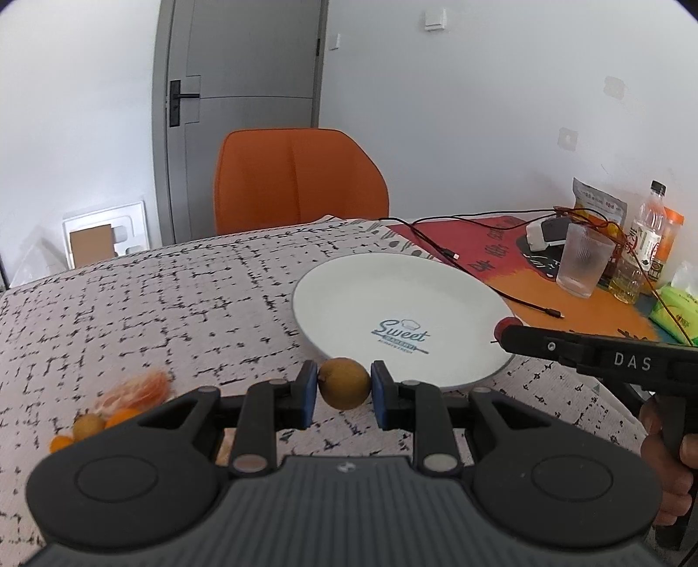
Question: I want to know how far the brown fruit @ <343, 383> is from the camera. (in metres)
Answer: I'd estimate 0.131 m.

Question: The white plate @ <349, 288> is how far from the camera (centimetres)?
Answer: It's 33.2 cm away.

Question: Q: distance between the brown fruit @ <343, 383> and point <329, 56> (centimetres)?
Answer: roughly 178.0 cm

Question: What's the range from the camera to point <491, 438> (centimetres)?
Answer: It's about 6.8 cm away.

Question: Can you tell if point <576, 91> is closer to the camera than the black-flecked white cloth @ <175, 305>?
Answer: no

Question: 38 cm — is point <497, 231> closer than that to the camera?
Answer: no

